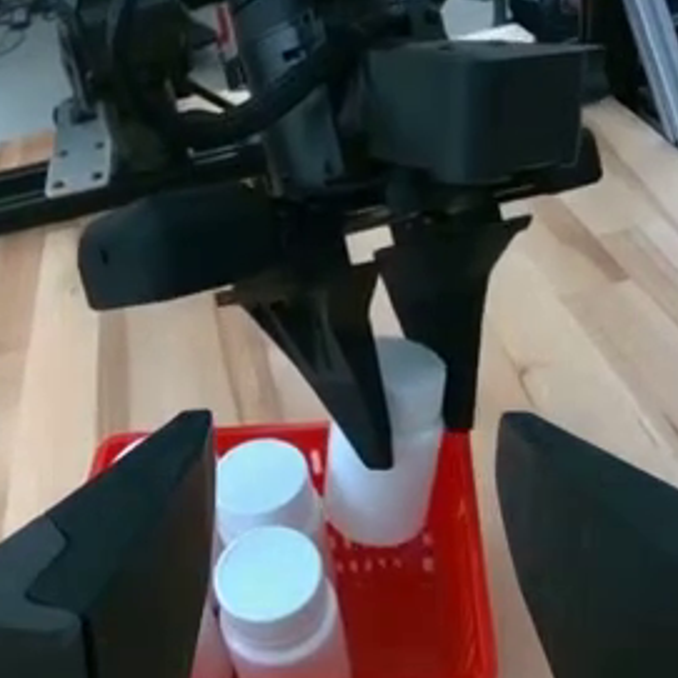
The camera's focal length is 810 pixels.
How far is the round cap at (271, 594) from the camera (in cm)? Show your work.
Actual size: about 3.9 cm
Edges: (257, 530), (283, 645)
Apparent size = sqrt((283 - 257)^2 + (645 - 530)^2) = 118 px
Depth = focal length * actual size / apparent size = 810 * 3.9 / 118 = 26.8 cm
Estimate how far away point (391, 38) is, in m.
0.244
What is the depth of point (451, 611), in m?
0.339
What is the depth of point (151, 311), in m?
0.574
